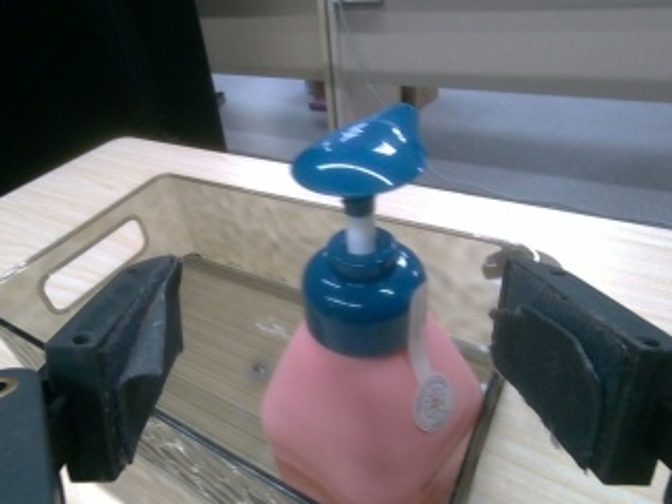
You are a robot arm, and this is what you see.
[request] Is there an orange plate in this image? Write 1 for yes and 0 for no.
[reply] 0
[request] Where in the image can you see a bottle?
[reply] (x=366, y=421)
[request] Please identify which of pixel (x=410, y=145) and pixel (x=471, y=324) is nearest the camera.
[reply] Pixel (x=410, y=145)
